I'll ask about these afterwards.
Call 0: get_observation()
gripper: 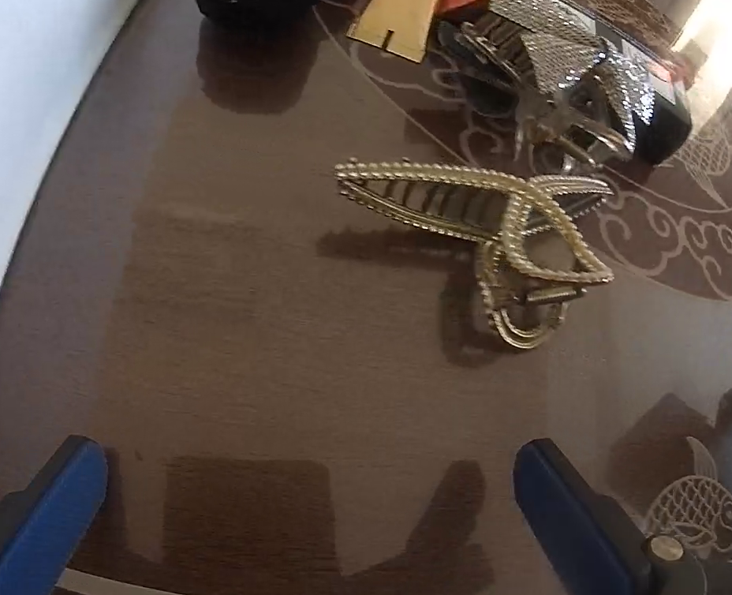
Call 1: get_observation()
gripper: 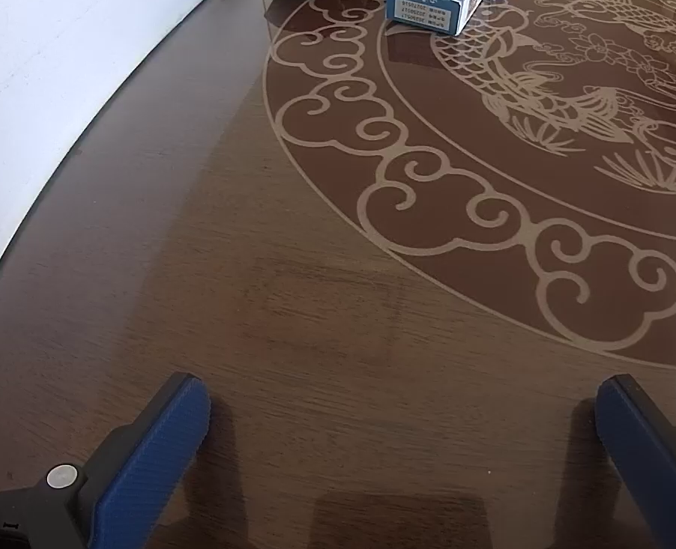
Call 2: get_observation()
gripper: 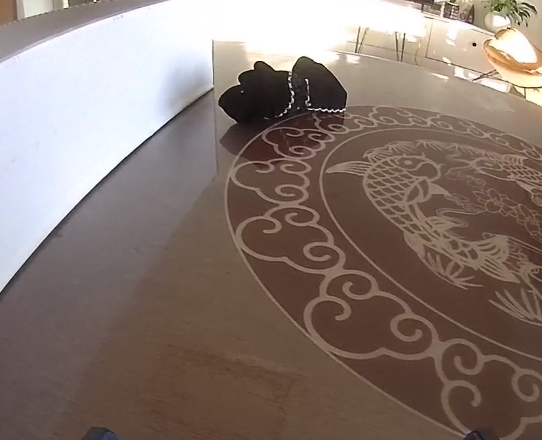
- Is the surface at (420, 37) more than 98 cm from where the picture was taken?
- yes
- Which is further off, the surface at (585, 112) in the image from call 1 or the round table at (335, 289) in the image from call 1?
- The surface at (585, 112) in the image from call 1 is more distant.
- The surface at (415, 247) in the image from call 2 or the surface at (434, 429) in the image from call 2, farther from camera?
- The surface at (415, 247) in the image from call 2, I'd say.
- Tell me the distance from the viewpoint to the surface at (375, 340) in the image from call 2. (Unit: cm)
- Somewhere near 15.1 cm.
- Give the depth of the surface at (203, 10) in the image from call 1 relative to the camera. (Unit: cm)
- The surface at (203, 10) in the image from call 1 sits about 25.6 cm away.
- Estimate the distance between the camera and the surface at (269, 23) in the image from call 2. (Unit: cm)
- The camera is 272.4 cm from the surface at (269, 23) in the image from call 2.
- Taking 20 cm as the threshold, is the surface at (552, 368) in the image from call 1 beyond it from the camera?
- no
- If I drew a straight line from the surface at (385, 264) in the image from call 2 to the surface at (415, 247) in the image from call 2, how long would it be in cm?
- Around 2.4 cm, point to point.
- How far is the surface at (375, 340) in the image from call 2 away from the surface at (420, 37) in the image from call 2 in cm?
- Best guess: 282.6 cm.
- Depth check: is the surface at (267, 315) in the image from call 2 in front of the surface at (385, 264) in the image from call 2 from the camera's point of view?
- yes
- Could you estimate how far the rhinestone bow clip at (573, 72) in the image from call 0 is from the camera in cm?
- It's about 14.1 cm away.
